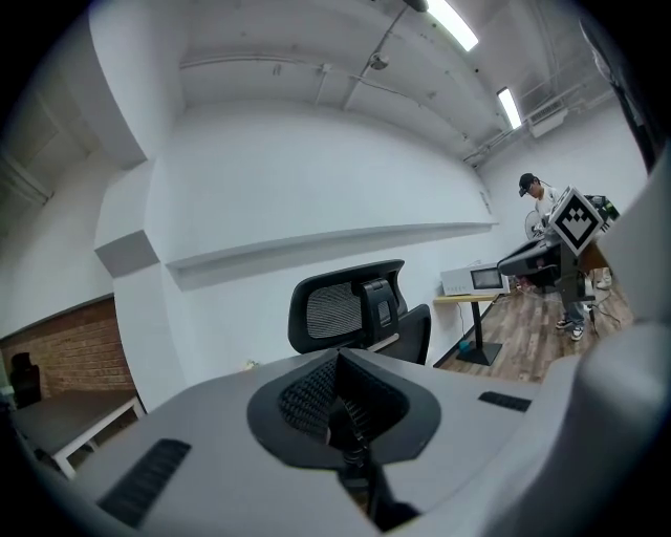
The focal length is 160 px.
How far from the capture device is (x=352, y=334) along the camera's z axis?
0.331 metres

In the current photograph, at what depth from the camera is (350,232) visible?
1.145 metres

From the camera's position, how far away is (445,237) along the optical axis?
1.822m

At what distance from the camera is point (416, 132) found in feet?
6.415

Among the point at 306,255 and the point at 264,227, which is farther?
the point at 306,255

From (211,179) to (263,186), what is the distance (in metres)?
0.366

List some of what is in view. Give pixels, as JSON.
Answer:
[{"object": "person", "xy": [548, 201]}]

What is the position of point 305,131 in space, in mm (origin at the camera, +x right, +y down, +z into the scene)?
(-281, -1251, 1163)

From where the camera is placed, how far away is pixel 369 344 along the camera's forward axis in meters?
0.290

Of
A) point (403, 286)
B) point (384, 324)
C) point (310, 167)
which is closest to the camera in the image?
point (384, 324)

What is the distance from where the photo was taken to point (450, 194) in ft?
6.268

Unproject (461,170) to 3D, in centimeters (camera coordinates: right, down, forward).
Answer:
(260.2, -204.3, 245.7)

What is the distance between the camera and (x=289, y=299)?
99.9cm

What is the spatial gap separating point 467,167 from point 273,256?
14.880 ft

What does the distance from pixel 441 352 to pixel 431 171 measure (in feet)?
7.688

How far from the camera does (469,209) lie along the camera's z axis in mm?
2109

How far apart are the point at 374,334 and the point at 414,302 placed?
1311 millimetres

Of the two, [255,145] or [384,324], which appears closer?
[384,324]
